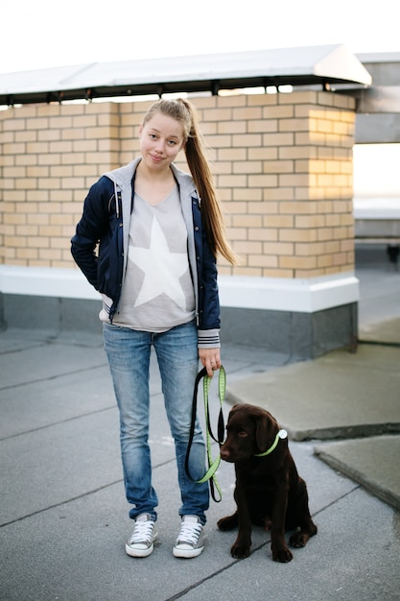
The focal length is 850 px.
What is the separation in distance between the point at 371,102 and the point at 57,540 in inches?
223

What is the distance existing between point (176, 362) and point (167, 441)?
1739 mm

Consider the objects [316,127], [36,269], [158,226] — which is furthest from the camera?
[36,269]

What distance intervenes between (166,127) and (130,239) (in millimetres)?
494

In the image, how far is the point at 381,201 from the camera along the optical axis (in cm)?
1019

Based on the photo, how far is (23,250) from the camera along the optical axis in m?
8.95

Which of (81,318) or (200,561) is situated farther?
(81,318)

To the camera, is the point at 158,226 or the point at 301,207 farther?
the point at 301,207

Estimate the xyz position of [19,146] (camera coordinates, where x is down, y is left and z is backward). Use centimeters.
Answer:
(-159, 186, -882)

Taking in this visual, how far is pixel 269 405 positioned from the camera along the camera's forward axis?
230 inches

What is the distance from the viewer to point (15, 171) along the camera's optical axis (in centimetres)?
888

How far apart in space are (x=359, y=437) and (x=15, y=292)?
4732 mm

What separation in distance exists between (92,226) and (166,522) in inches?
58.7

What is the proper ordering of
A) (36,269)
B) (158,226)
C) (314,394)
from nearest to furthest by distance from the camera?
(158,226) → (314,394) → (36,269)

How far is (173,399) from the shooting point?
148 inches

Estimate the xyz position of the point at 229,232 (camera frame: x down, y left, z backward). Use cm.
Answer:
(-62, -27, -789)

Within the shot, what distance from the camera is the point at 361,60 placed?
869 cm

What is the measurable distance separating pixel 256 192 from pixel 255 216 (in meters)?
0.22

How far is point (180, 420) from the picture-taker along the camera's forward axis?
3.77m

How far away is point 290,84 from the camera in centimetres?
768

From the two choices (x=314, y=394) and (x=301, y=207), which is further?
(x=301, y=207)

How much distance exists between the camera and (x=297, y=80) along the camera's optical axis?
767cm

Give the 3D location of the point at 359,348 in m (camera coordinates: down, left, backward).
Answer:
(0.45, -1.48, -7.95)
